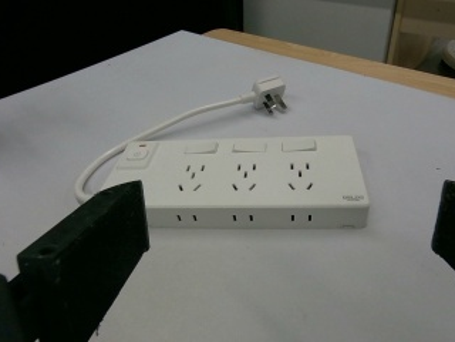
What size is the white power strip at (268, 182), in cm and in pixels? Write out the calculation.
Real size ≈ 20.9 cm
Opposite edges: (105, 182), (363, 182)
Size in the image = 363 - 105 = 258 px
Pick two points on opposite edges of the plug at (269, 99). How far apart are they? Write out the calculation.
Real size ≈ 3.8 cm
Opposite edges: (267, 79), (271, 113)
Size in the image = √((271 - 267)² + (113 - 79)²) = 34 px
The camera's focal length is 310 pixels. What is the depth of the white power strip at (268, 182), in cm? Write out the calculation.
Depth = focal length × real size / size in the image = 310 × 20.9 / 258 = 25.1 cm
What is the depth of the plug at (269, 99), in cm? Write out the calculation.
Depth = focal length × real size / size in the image = 310 × 3.8 / 34 = 34.6 cm
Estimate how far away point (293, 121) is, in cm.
34.5
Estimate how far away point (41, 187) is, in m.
0.297
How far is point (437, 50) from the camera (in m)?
1.786
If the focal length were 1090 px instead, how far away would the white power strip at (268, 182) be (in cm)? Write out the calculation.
Depth = focal length × real size / size in the image = 1090 × 20.9 / 258 = 88.3 cm
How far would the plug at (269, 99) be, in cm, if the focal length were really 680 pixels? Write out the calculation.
Depth = focal length × real size / size in the image = 680 × 3.8 / 34 = 76.0 cm
